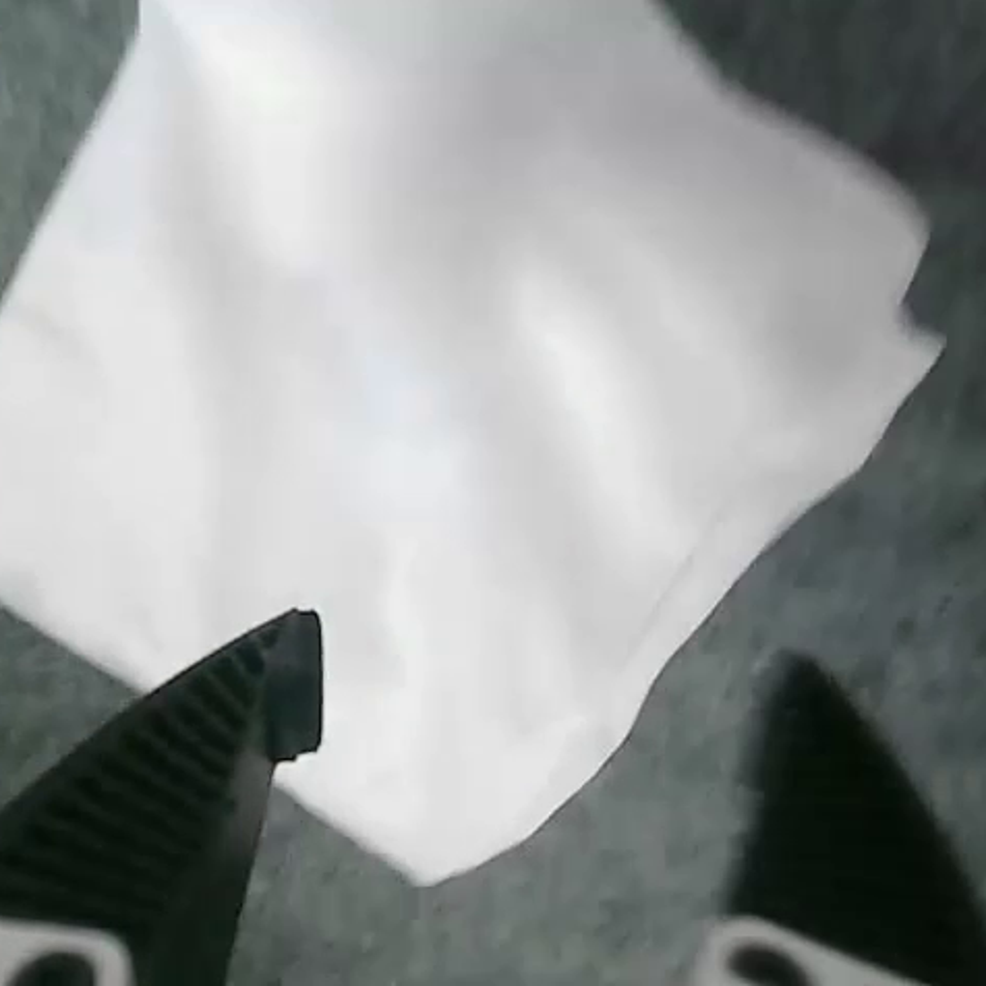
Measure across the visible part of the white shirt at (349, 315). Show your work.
True size ≈ 16.0 cm
Opposite edges: (85, 140), (739, 575)
Size in pixels = sqrt((739 - 85)^2 + (575 - 140)^2) = 785 px
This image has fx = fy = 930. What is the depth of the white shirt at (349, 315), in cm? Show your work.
Depth = focal length * true size / size in pixels = 930 * 16.0 / 785 = 19.0 cm
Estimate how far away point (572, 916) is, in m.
0.23
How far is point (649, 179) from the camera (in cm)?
17.5
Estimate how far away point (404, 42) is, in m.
0.17
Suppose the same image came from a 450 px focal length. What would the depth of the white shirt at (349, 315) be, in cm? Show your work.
Depth = focal length * true size / size in pixels = 450 * 16.0 / 785 = 9.2 cm
